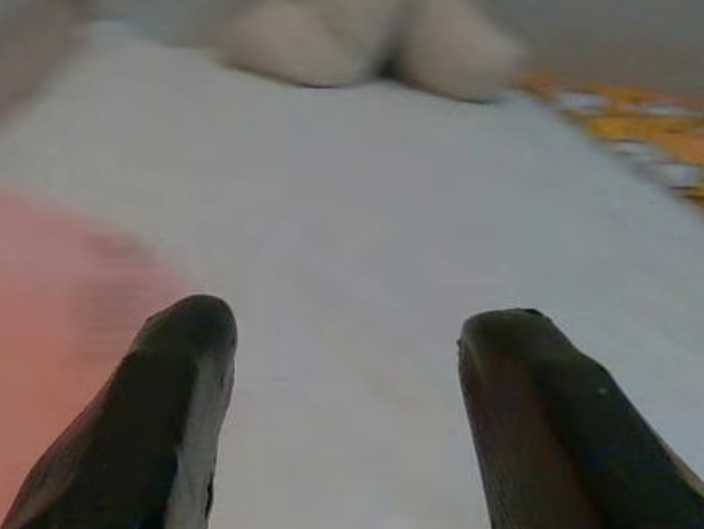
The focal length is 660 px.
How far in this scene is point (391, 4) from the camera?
1.011m

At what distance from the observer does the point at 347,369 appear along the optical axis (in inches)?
15.97

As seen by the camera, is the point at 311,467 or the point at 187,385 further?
the point at 311,467

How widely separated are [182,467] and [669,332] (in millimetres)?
550

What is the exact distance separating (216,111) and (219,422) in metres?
0.769

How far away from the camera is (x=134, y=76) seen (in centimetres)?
87.8

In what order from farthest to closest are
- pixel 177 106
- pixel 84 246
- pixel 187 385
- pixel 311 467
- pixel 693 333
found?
1. pixel 177 106
2. pixel 693 333
3. pixel 311 467
4. pixel 84 246
5. pixel 187 385

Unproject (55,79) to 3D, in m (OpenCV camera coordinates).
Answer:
(-0.380, -0.237, 0.820)

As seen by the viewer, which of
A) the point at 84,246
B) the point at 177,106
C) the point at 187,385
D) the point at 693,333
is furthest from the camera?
the point at 177,106

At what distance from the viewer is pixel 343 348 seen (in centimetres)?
42.6

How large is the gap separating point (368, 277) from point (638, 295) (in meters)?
0.246

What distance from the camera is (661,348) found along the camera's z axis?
20.28 inches

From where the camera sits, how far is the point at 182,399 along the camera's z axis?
68 mm

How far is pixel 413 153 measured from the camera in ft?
2.704

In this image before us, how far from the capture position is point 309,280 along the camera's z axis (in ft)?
1.615

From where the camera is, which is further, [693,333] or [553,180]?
[553,180]

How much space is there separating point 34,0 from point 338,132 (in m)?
0.461

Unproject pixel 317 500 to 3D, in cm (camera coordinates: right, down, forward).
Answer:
(-1.7, 11.3, 31.0)

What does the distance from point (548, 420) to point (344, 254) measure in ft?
1.544

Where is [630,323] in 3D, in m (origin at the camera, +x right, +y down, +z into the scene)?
(0.218, 0.048, 0.540)

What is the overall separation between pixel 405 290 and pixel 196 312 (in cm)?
42.0

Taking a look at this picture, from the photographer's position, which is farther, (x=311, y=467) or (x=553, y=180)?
(x=553, y=180)

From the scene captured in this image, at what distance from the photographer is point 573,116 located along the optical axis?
1103mm
